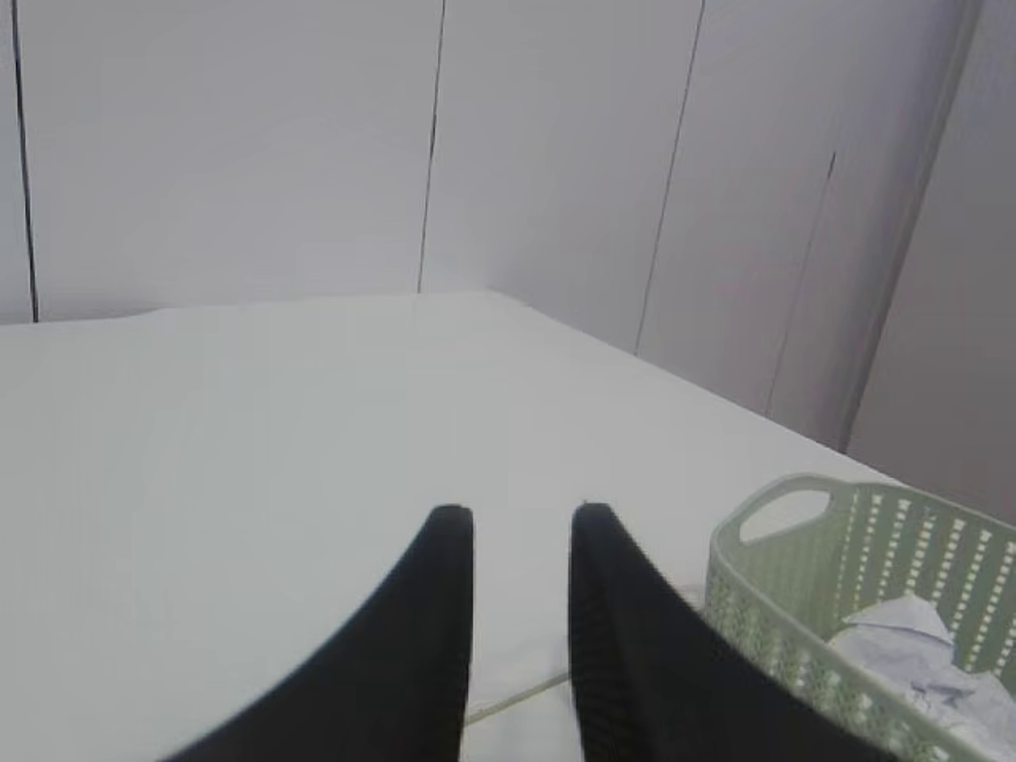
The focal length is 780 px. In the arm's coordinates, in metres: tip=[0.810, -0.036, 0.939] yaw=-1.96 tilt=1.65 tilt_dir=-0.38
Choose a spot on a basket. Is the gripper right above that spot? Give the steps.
Basket: pixel (883, 540)
Going straight down, the gripper lands: below the picture
Offset right in the picture ≈ 0.190 m
Offset up in the picture ≈ 0.225 m
Picture right, in the arm's axes = (cos(yaw), sin(yaw)) = (cos(-1.96), sin(-1.96)) = (-0.379, -0.925)
Picture up, in the arm's axes = (-sin(yaw), cos(yaw)) = (0.925, -0.379)
Move = offset right · picture right + offset up · picture up = 0.190 · (-0.379, -0.925) + 0.225 · (0.925, -0.379) = (0.136, -0.261) m
New position = tip + move = (0.810, -0.036) + (0.136, -0.261) = (0.946, -0.297) m
Length of the move = √(0.136² + (-0.261)²) = 0.294 m
Lined up (within 0.02 m)? 0.294 ≥ 0.02, so no
